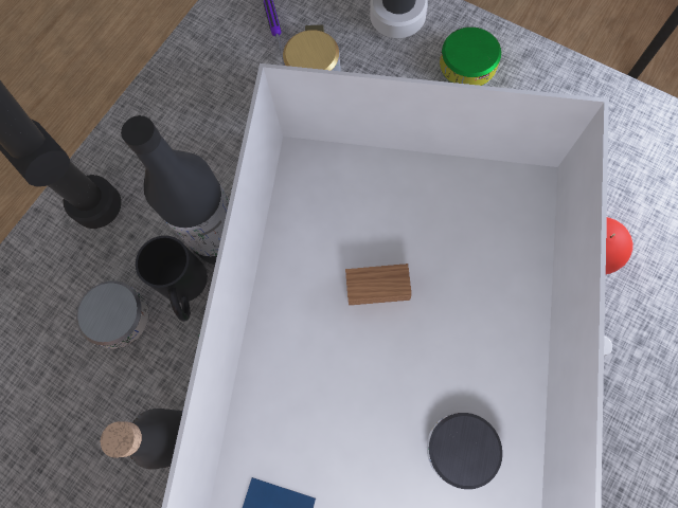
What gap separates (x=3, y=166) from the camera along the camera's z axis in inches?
65.50

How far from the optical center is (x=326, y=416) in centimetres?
72.2

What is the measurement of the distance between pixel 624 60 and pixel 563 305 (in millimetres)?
1273

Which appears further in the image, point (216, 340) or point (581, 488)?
point (216, 340)

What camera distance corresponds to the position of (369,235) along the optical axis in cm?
78.9

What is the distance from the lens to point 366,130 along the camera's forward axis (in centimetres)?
78.8

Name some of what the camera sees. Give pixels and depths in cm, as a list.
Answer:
- can (464,450): 67.0 cm
- block (378,284): 73.6 cm
- bottle (144,438): 52.9 cm

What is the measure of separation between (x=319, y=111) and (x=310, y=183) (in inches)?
4.16

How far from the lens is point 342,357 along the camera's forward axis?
743 millimetres

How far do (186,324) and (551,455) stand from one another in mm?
479

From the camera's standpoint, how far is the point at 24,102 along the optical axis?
5.657 ft

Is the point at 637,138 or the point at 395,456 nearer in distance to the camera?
the point at 395,456

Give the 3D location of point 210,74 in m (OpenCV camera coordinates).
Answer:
(-0.196, -0.273, 0.881)

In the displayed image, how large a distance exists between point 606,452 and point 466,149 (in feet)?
1.383

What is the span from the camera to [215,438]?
0.685m

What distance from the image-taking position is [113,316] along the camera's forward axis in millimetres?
740

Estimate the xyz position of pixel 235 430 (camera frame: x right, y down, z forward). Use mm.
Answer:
(-129, 220, 722)

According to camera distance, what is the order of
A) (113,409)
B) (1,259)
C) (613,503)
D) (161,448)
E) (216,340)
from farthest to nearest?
(1,259), (113,409), (613,503), (216,340), (161,448)
